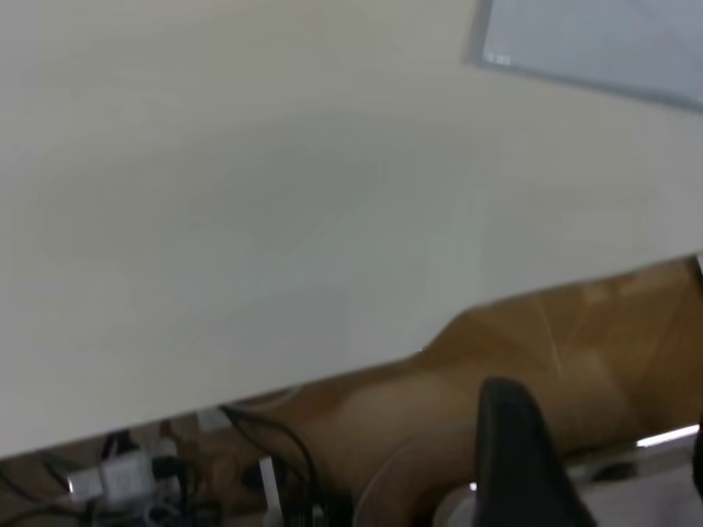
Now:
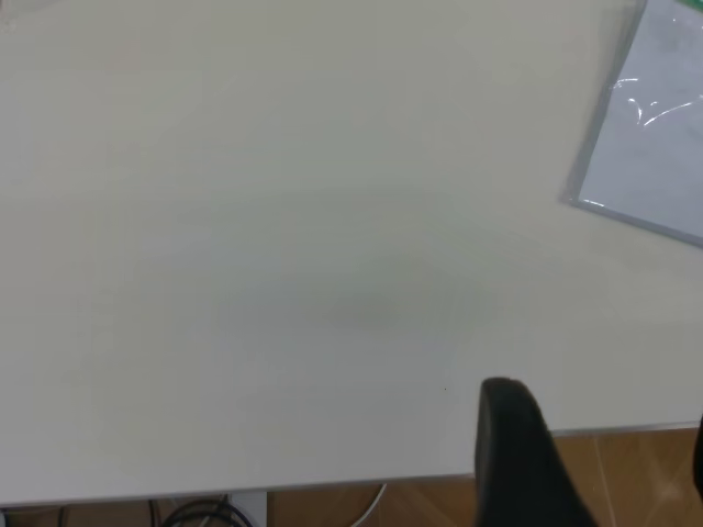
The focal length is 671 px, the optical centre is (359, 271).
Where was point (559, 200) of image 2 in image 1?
[463, 61]
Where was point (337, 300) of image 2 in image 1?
[245, 206]
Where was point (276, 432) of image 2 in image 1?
[206, 353]
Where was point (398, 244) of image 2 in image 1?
[300, 134]
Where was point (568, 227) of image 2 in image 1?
[475, 88]
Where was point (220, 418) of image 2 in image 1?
[145, 350]
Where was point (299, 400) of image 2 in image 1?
[224, 317]
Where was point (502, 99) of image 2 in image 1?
out of view
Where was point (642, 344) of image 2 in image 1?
[557, 203]
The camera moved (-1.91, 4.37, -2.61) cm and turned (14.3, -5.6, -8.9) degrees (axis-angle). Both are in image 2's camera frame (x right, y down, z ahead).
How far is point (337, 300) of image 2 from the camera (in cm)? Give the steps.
Same point in image 1: (245, 206)
Lens distortion: small
Corrected for the turn = (245, 206) rotated by (-14.3, 5.6, 8.9) degrees = (310, 362)
Parallax in y = 362 − 300 = 62 px
Pixels from centre = 362 − 271 = 91 px
Depth = (focal length × move down − pixels from centre × move ahead) / parallax = (671 × 4.37 − 91 × (-2.61)) / 62 = (2932.27 − (-237.51)) / 62 = 3169.78 / 62 = 51.1 cm
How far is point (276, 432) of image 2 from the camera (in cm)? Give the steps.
Same point in image 1: (206, 353)
Lens distortion: small
Corrected for the turn = (206, 353) rotated by (-14.3, 5.6, 8.9) degrees = (242, 507)
Parallax in y = 507 − 432 = 75 px
Pixels from centre = 507 − 271 = 236 px
Depth = (focal length × move down − pixels from centre × move ahead) / parallax = (671 × 4.37 − 236 × (-2.61)) / 75 = (2932.27 − (-615.96)) / 75 = 3548.23 / 75 = 47.3 cm
